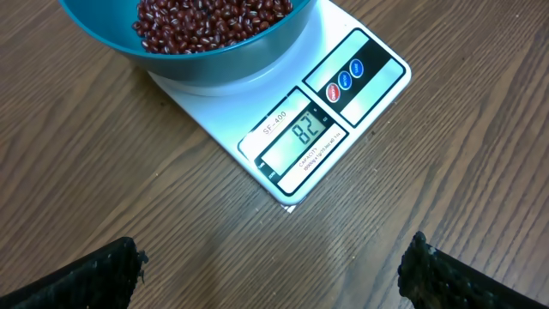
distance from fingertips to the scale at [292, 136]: 13 cm.
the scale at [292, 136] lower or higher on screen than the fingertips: Higher.
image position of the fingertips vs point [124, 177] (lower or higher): Lower.
